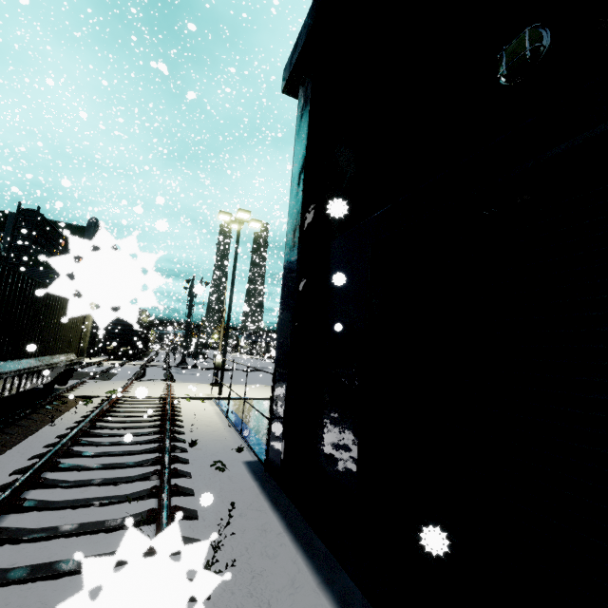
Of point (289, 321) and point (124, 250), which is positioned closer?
point (124, 250)

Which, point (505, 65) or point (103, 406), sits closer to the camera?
point (505, 65)

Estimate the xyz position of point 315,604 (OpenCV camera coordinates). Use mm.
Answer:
(127, 3228, 3264)

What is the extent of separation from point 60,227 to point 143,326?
15.1m

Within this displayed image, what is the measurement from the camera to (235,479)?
6250mm

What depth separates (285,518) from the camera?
4906mm

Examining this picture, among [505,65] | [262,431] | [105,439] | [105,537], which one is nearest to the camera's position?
[505,65]

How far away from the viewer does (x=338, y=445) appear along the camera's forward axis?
519 cm

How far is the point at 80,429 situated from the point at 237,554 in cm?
623

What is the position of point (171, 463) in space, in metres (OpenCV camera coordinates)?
(-2.81, 3.37, 6.44)

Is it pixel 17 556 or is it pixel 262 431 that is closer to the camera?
pixel 17 556

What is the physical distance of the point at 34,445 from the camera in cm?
708

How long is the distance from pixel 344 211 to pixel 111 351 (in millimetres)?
39784

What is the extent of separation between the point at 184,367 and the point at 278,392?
3022 centimetres

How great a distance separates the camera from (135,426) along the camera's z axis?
29.6 ft

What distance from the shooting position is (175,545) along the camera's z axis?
38cm

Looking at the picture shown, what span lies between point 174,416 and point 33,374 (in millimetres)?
4476

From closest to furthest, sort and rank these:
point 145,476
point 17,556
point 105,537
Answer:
point 17,556 < point 105,537 < point 145,476

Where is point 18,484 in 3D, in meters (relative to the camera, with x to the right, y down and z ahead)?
(-4.30, 2.71, 4.58)

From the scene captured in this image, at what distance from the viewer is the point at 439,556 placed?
356 centimetres

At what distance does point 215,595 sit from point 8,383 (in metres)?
8.66

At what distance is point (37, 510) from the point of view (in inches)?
172

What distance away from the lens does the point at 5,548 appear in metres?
3.58
